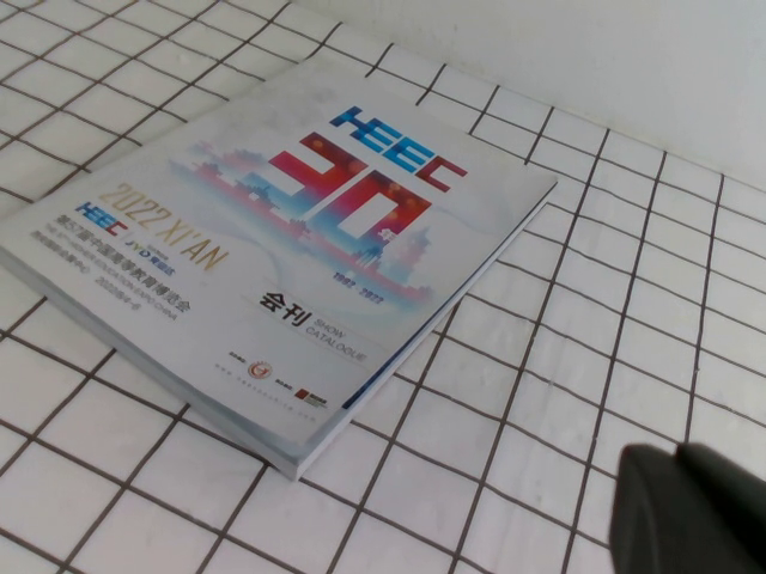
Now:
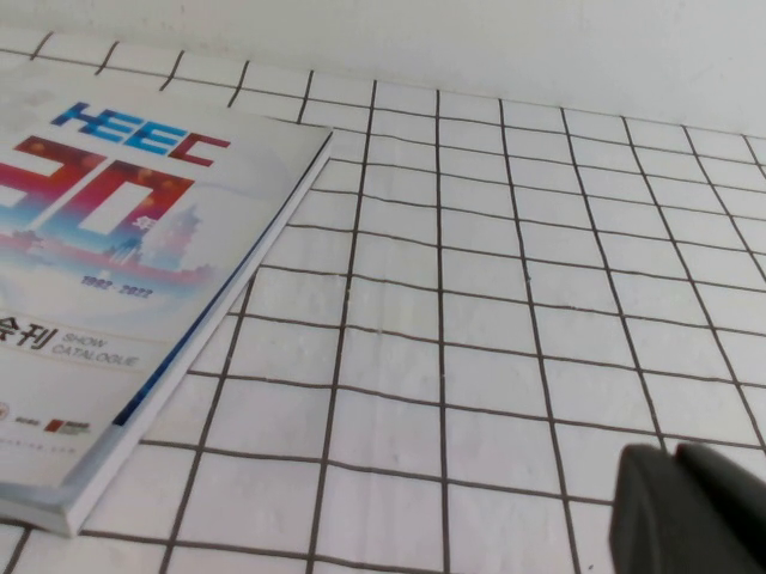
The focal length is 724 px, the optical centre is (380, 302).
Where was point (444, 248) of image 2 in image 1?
[627, 317]
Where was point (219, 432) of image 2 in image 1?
[408, 431]
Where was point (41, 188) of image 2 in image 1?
[315, 183]
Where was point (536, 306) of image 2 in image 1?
[696, 398]
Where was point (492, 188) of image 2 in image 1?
[689, 268]
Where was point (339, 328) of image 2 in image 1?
[518, 369]
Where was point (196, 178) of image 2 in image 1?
[433, 202]
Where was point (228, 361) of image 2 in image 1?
[424, 373]
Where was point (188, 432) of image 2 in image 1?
[385, 424]
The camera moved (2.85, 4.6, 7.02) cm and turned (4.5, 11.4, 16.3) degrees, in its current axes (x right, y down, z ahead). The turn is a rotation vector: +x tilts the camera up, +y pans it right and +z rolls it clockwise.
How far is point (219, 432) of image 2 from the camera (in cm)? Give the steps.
In image 1: (408, 431)
Lens distortion: small
Without the rotation = (408, 431) rotated by (-4.5, -11.4, -16.3) degrees = (309, 498)
Parallax in x = 309 − 219 = 90 px
Pixels from centre = 309 − 380 = -71 px
Depth = (focal length × move right − pixels from centre × move ahead) / parallax = (724 × 2.85 − (-71) × 7.02) / 90 = (2063.4 − (-498.42)) / 90 = 2561.82 / 90 = 28.5 cm
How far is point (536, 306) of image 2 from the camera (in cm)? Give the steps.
In image 1: (696, 398)
Lens distortion: small
Without the rotation = (696, 398) rotated by (-4.5, -11.4, -16.3) degrees = (561, 380)
Parallax in y = 380 − 306 = 74 px
Pixels from centre = 380 − 302 = 78 px
Depth = (focal length × move down − pixels from centre × move ahead) / parallax = (724 × 4.6 − 78 × 7.02) / 74 = (3330.4 − 547.56) / 74 = 2782.84 / 74 = 37.6 cm
